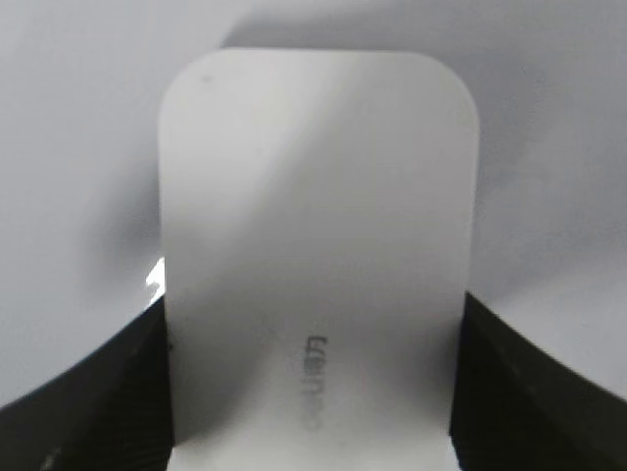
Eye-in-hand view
- Based on this photo, what's the distance between the eraser at (317, 254) and pixel (85, 368) in meters?
= 0.046
- In terms of distance from the camera, does the eraser at (317, 254) exceed pixel (77, 30)?
= No.
- Can you tell how far pixel (402, 150) is from the camera in meters?
= 0.094
- What's the z-distance of pixel (389, 173) from the camera in meters?
= 0.095
